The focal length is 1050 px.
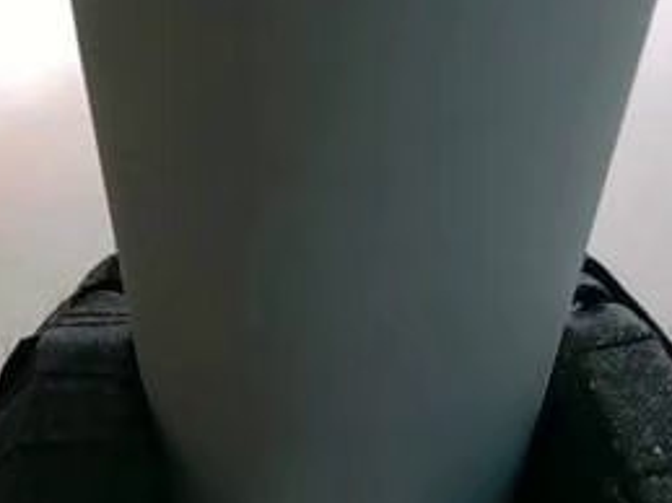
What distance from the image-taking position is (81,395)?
0.07 metres

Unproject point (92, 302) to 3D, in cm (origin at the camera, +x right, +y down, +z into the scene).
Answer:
(-2.0, 0.4, 8.4)

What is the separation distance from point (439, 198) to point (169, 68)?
1.6 centimetres

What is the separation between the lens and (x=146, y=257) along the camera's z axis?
6.4 cm

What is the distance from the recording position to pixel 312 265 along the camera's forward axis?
5.8 cm

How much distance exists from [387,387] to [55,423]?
2.3cm

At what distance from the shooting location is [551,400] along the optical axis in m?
0.08

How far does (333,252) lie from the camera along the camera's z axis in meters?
0.06

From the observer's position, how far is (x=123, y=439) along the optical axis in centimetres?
7.1

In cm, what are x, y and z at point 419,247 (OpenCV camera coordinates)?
(0.4, 0.0, 5.8)

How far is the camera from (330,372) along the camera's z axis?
6.3 centimetres

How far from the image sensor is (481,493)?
0.07 metres

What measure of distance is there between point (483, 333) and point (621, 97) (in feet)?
0.05
